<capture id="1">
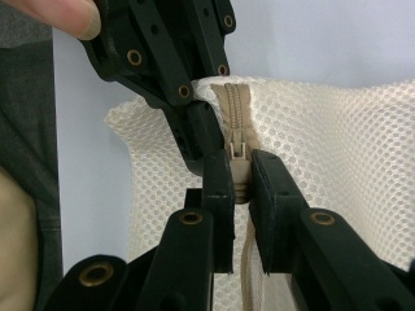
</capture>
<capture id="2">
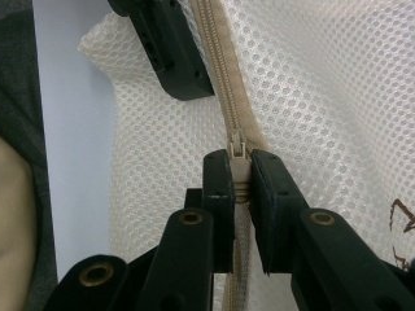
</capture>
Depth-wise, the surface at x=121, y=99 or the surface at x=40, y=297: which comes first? The surface at x=121, y=99 is closer to the camera.
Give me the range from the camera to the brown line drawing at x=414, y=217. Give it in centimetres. Roughly 14.2 cm from the viewpoint.
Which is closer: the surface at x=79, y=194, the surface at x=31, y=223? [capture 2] Looks like the surface at x=79, y=194.
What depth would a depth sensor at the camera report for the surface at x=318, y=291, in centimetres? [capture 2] The depth is 6.0 cm.
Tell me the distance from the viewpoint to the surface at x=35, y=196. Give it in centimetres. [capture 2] About 24.8 cm from the camera.
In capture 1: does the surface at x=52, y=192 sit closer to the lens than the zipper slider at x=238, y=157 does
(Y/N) N.
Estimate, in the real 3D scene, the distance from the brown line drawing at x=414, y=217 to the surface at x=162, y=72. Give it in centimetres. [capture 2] Roughly 14.9 cm in a straight line.
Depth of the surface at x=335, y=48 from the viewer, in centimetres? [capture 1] Its depth is about 17.7 cm.
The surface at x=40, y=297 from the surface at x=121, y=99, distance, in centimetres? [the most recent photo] Best guess: 16.7 cm.
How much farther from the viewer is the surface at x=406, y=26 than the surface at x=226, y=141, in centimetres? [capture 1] Estimated 7.8 cm.
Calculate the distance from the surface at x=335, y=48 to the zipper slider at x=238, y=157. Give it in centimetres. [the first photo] They're about 12.6 cm apart.
